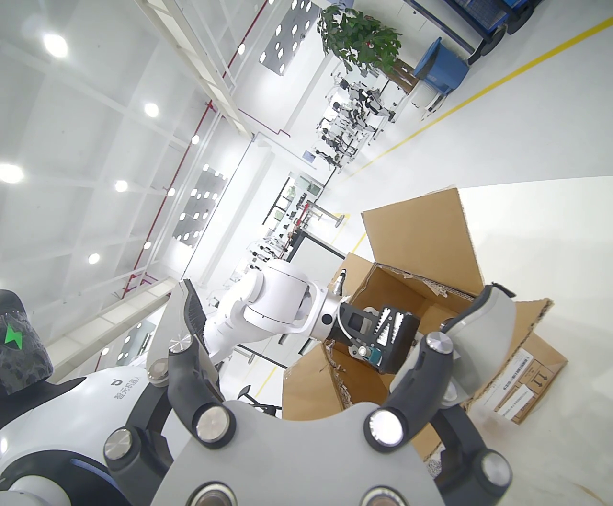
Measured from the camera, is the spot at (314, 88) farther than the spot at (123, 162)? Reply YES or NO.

YES

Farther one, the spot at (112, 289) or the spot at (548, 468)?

spot at (112, 289)

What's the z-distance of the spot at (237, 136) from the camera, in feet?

15.8

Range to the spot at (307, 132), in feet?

16.0

